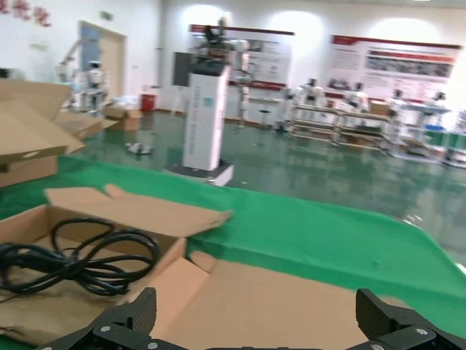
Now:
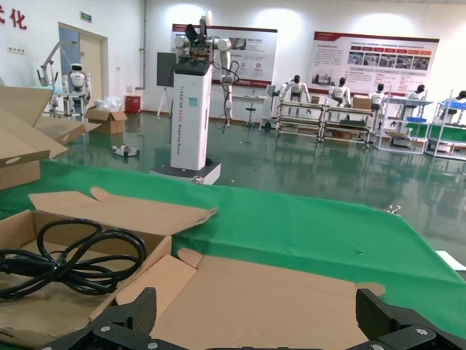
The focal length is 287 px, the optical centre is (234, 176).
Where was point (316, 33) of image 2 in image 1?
[333, 36]
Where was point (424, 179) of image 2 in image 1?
[440, 189]
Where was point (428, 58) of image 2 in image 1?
[448, 65]
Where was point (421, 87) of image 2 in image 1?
[441, 94]
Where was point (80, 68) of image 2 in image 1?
[98, 66]
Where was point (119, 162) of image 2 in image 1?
[132, 159]
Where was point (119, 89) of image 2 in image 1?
[135, 87]
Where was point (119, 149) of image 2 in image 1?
[133, 147]
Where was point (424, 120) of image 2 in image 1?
[442, 128]
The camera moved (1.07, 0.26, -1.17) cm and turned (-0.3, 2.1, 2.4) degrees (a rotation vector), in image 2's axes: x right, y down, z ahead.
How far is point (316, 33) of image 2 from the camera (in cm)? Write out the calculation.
Same point in image 1: (333, 36)
Lens distortion: small
Without the rotation = (333, 36) rotated by (0.3, -2.1, -2.4) degrees = (316, 32)
Parallax in y = 32 − 33 = -1 px, too small to triangulate
Depth by eye ≈ 601.4 cm
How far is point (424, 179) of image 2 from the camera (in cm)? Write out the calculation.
Same point in image 1: (440, 189)
Lens distortion: small
Without the rotation = (440, 189) rotated by (0.3, -2.1, -2.4) degrees = (425, 179)
Parallax in x = 425 − 424 = 1 px, too small to triangulate
Depth by eye ≈ 406.4 cm
